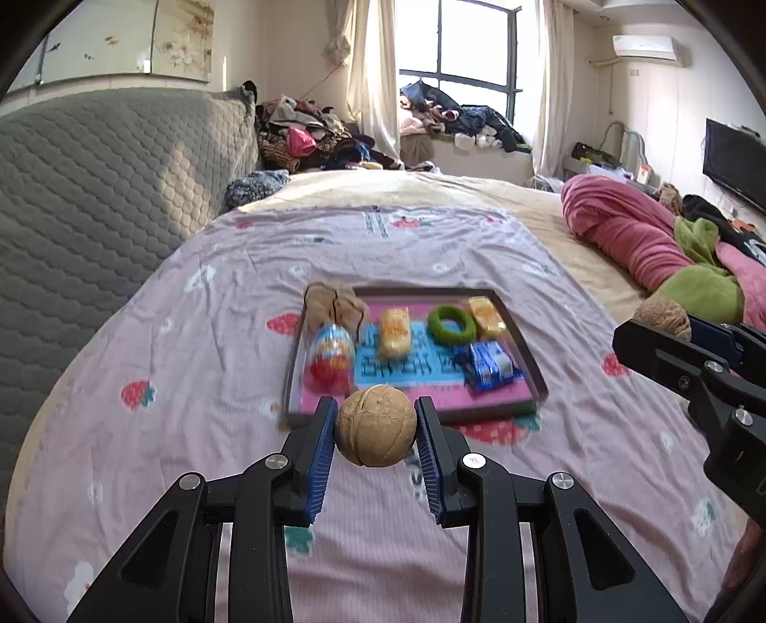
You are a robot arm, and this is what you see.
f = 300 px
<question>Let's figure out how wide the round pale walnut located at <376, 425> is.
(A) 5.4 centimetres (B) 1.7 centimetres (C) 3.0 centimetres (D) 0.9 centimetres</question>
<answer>(C) 3.0 centimetres</answer>
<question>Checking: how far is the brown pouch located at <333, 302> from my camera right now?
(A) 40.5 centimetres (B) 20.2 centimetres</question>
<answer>(A) 40.5 centimetres</answer>
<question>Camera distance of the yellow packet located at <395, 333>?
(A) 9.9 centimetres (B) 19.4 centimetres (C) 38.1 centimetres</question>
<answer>(C) 38.1 centimetres</answer>
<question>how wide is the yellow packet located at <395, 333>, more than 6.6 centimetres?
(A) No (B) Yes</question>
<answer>(A) No</answer>
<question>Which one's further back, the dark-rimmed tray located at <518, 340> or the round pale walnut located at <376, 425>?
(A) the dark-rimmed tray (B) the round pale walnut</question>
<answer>(A) the dark-rimmed tray</answer>
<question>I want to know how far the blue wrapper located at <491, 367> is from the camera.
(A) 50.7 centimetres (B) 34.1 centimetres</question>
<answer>(B) 34.1 centimetres</answer>
